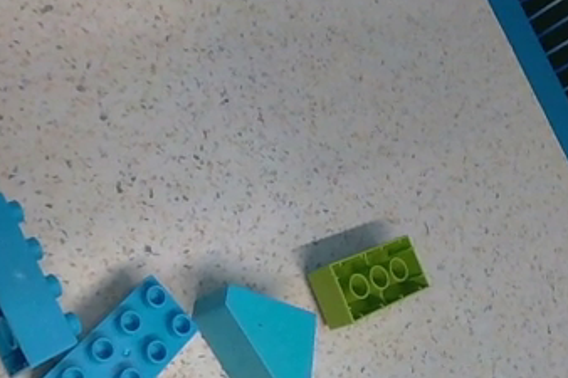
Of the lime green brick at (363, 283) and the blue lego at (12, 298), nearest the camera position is the blue lego.
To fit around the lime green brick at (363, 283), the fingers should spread 31 millimetres.
